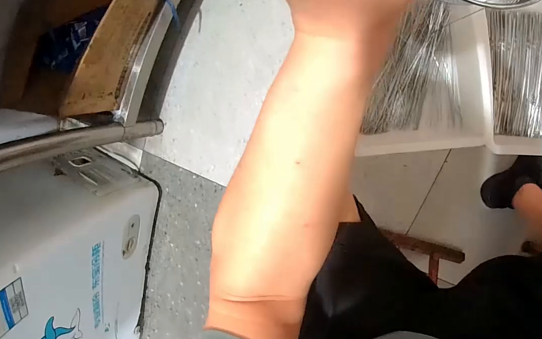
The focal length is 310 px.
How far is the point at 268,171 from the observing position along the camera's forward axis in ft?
0.581

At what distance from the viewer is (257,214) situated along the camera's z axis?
193mm

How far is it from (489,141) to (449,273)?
36.2 centimetres

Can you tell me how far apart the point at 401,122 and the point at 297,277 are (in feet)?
1.867

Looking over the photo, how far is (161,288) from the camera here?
97.6cm

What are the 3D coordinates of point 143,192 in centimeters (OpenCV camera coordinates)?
(-35.5, 5.0, 80.6)

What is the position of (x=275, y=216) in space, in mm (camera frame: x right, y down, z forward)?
(3, 29, 189)

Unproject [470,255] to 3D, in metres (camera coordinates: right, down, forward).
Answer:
(0.522, 0.218, 0.672)

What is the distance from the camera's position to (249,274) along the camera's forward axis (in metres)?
0.207

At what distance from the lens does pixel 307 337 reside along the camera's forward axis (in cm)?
32.9

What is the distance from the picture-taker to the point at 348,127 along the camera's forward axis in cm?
16.9

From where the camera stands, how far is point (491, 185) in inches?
24.27

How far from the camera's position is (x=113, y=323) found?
0.793m

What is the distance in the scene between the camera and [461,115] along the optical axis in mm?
628
